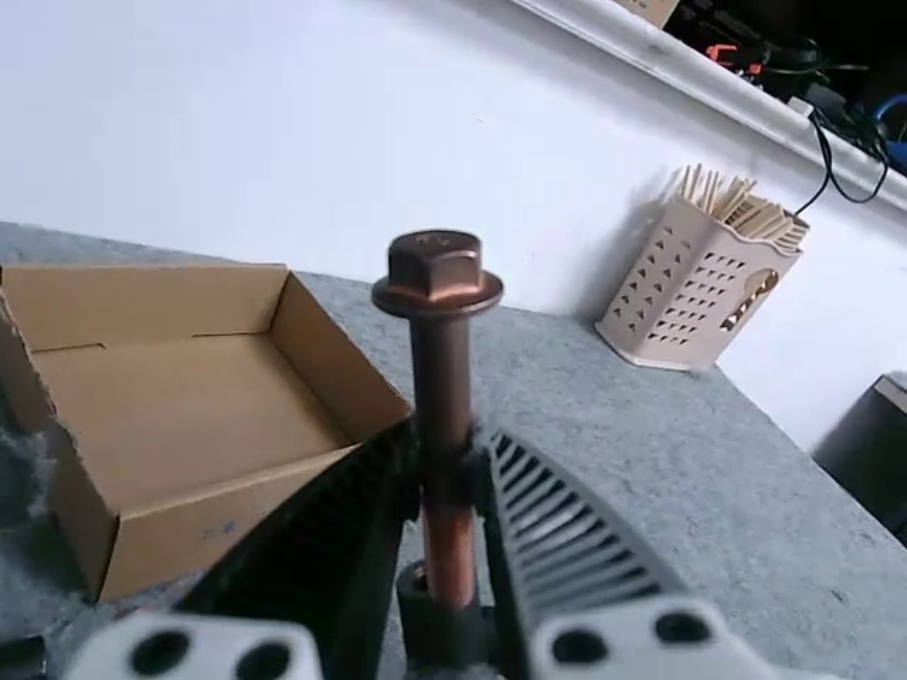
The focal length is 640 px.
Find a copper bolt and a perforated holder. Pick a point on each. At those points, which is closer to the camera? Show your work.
Copper bolt: at (435, 284), depth ≈ 10.7 cm
Perforated holder: at (700, 279), depth ≈ 63.5 cm
Depths: 10.7 < 63.5
Closer to the camera: copper bolt
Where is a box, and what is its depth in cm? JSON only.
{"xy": [203, 388], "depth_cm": 35.8}
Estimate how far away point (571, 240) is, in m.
0.622
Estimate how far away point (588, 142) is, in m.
0.561
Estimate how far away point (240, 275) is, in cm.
39.0
